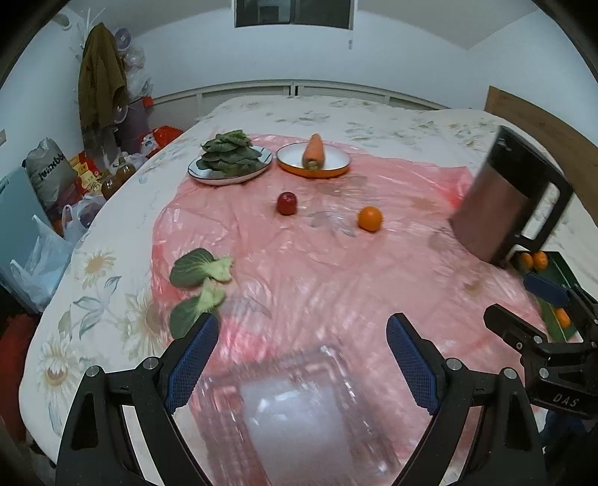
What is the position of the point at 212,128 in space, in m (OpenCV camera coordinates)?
(-0.328, -0.460, 0.719)

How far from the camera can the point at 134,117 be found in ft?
4.209

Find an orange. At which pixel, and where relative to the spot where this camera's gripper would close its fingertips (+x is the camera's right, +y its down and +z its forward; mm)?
(370, 219), offset (107, -86, 208)

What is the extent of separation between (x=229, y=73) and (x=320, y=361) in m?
2.043

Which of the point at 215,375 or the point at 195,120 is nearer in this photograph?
the point at 215,375

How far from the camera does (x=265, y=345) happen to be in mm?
218

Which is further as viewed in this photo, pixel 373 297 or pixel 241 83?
pixel 241 83

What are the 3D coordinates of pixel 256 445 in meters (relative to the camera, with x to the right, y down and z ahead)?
(-0.039, 0.174, 0.150)

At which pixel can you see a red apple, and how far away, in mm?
[287, 203], 349 mm

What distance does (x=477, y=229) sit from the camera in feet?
1.065

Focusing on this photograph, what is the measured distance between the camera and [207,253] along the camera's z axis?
281 millimetres

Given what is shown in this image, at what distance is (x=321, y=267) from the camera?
0.939 ft

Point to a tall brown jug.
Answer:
(501, 202)

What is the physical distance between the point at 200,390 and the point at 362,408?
15.2cm

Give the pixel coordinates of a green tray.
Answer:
(559, 277)

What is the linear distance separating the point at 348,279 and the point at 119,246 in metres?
0.370

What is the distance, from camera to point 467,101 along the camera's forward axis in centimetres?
141.7

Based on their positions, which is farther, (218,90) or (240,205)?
(218,90)

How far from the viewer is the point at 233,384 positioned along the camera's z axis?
0.602 feet

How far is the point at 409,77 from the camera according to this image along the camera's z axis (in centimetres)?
139.0

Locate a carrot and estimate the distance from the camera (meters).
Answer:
[314, 155], 0.435 meters

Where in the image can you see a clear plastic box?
(299, 415)

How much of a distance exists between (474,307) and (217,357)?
32.6 centimetres
